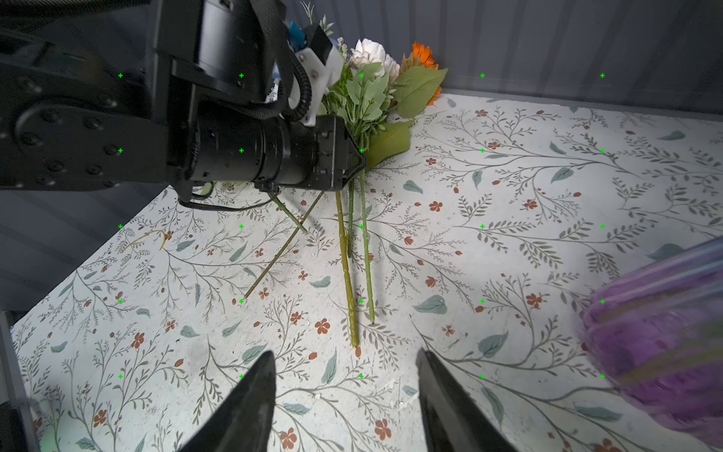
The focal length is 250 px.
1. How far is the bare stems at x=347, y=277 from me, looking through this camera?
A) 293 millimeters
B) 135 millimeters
A
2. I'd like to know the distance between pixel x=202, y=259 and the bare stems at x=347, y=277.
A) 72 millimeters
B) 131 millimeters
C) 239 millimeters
C
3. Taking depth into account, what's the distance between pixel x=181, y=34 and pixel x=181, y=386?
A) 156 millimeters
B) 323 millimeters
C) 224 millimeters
B
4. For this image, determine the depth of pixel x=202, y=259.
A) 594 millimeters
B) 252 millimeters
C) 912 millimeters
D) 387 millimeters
D
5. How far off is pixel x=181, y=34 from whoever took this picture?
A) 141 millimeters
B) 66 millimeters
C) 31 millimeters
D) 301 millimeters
A
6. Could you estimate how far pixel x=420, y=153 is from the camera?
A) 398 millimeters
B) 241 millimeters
A
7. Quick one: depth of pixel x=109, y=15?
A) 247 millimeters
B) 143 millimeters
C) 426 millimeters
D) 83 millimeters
C
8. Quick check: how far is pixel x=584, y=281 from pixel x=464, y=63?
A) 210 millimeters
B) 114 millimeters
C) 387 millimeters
C
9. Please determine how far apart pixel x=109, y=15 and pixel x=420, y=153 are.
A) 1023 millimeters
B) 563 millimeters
B
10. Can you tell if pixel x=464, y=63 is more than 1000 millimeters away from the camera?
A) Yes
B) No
B
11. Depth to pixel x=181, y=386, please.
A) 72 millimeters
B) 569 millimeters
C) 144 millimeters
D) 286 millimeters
D
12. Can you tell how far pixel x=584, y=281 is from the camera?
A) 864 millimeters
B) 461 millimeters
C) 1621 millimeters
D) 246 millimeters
D
